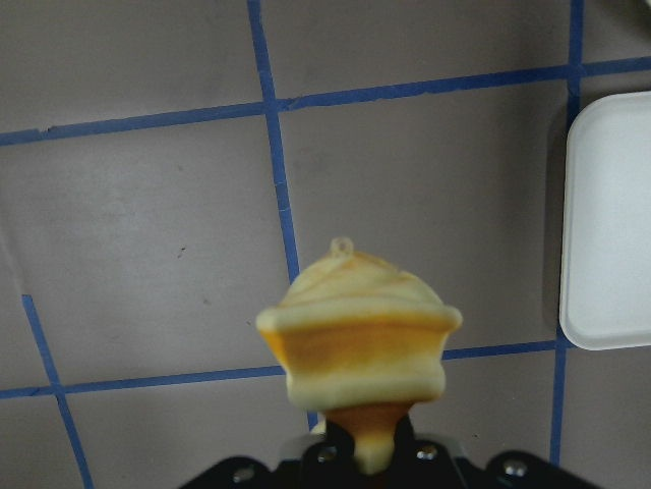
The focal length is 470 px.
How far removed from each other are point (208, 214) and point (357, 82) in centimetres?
16.4

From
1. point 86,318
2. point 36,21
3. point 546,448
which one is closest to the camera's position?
point 36,21

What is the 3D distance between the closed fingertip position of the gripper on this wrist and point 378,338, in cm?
4.4

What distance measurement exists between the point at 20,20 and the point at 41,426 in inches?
14.77

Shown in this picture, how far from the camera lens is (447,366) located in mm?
445

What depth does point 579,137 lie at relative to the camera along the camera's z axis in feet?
1.23

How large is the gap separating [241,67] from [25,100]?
0.17 meters

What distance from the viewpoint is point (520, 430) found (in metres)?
0.47

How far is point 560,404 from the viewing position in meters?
0.46

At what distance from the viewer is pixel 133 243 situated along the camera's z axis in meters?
0.41

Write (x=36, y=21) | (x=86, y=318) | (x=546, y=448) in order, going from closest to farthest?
(x=36, y=21), (x=86, y=318), (x=546, y=448)

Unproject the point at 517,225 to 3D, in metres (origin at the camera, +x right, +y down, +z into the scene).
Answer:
(0.161, -0.016, 0.401)

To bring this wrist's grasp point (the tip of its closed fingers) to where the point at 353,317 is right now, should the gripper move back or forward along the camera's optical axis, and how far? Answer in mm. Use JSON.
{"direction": "back", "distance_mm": 33}

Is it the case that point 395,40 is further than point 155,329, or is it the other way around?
point 155,329

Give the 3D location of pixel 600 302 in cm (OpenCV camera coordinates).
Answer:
(24.3, 5.1, 42.1)

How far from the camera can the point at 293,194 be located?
0.40 meters

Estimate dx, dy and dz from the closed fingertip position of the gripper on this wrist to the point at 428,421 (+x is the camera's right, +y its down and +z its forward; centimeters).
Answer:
(8.7, 11.6, 30.4)

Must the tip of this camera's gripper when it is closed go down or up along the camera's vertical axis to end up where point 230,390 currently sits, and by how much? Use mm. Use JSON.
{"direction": "down", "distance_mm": 83}

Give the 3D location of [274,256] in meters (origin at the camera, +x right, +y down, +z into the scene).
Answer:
(-0.047, 0.010, 0.413)

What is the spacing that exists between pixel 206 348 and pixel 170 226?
0.396 feet

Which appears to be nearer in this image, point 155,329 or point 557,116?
point 557,116

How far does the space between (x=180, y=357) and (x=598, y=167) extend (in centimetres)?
40.1

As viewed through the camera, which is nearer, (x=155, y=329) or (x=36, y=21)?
(x=36, y=21)

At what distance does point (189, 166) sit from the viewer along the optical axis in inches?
15.30

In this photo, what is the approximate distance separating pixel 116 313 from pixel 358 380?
364 millimetres

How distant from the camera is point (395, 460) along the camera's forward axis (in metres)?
0.12

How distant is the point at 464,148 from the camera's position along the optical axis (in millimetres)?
382
